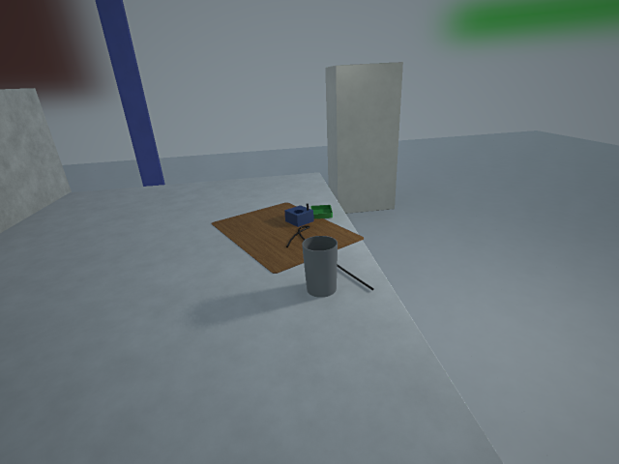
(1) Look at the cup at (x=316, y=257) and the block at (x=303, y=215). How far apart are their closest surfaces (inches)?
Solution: 11.6
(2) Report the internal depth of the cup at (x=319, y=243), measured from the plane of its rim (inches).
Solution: 4.0
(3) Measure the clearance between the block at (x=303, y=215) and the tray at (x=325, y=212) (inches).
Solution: 0.4
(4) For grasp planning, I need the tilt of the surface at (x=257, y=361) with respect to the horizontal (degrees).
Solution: 0
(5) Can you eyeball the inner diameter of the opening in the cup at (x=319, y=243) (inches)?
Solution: 2.6
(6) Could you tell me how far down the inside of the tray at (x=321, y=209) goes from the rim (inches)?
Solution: 0.6
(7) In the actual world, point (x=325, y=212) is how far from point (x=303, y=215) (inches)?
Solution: 4.7
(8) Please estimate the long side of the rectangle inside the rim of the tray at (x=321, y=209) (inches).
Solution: 2.9
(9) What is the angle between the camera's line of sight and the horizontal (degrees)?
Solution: 24
